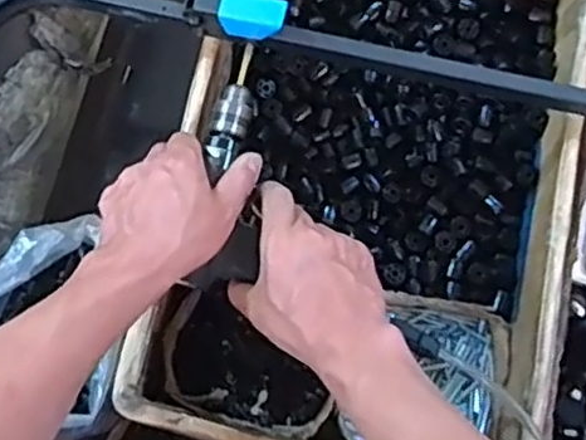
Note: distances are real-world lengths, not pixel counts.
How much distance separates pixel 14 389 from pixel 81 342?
0.173ft

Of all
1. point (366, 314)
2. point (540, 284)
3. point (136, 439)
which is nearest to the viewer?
point (366, 314)

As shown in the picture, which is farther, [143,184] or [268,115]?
[268,115]

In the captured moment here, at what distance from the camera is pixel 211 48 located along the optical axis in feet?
2.348

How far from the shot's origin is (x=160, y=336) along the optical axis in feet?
2.472

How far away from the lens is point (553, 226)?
703mm

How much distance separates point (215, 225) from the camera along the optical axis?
0.602m

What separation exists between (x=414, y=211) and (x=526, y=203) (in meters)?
0.110

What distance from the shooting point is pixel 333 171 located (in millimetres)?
852

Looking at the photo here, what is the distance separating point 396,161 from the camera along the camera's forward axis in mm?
839

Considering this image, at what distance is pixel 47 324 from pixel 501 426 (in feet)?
1.439

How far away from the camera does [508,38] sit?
0.820 m

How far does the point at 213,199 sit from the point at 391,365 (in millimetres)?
176

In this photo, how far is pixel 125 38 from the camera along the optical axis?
3.159 ft

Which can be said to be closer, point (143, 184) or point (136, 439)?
point (143, 184)

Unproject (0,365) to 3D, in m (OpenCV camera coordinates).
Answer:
(-0.177, 0.087, 0.490)

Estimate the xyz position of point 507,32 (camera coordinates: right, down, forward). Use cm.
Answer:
(22.2, -19.5, 82.2)

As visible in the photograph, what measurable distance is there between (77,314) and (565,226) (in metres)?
0.418

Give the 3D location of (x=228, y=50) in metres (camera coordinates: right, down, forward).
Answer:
(-0.062, -0.162, 0.751)

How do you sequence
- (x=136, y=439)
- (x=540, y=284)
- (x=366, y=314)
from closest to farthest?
(x=366, y=314) < (x=540, y=284) < (x=136, y=439)

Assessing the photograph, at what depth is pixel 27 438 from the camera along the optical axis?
495mm

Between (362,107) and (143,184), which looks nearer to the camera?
(143,184)

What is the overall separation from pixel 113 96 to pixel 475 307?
49.7cm
